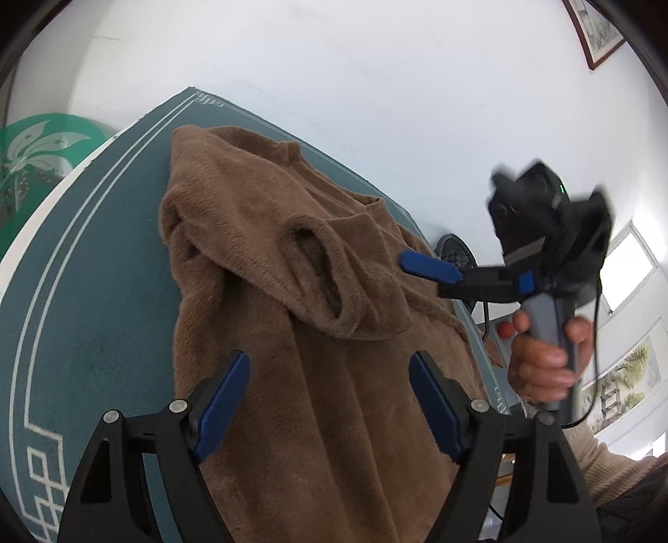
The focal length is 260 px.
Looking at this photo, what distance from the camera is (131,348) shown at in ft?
0.392

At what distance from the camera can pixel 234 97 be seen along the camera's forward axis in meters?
0.481

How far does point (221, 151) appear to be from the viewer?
21.9cm

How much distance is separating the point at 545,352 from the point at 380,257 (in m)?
0.172

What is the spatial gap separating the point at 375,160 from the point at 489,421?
747mm

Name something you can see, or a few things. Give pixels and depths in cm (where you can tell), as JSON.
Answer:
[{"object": "teal table mat", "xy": [96, 293]}, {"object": "brown fleece garment", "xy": [301, 293], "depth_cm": 19.4}, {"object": "white flower", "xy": [38, 146]}]

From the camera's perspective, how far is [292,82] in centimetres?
47.5

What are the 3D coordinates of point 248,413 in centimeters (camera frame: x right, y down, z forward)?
(-4.9, 7.8, 13.4)

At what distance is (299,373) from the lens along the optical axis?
18.0 centimetres

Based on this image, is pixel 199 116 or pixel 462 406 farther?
pixel 199 116

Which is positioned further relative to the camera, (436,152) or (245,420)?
(436,152)

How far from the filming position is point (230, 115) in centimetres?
44.5

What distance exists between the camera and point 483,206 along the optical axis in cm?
84.4

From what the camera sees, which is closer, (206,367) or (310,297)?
(206,367)

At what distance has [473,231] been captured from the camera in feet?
3.089

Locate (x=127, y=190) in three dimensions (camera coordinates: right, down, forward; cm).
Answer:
(-19.5, -8.8, 17.8)

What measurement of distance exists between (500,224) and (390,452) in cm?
20.3

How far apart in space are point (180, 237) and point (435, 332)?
14.63 inches
